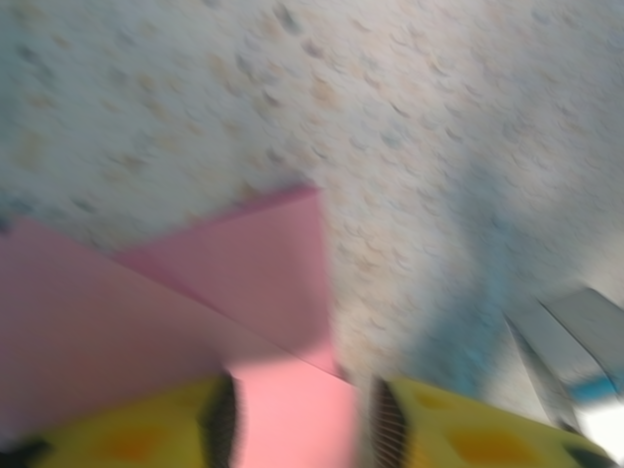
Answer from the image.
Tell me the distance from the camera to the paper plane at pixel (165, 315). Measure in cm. around 7.9 cm
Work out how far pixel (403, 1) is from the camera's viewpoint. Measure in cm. around 9.9 cm
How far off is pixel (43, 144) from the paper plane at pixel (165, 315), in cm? around 3.5 cm
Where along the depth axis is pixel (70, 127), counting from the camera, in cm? around 6.1 cm
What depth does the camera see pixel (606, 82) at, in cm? around 19.5 cm
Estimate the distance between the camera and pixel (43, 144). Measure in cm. around 6.0 cm
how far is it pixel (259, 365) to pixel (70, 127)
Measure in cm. around 6.2 cm
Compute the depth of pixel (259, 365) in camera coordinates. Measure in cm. around 9.8 cm
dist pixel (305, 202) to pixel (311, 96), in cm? around 2.2 cm
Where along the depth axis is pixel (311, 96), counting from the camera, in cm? around 8.9 cm
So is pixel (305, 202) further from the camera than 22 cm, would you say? no
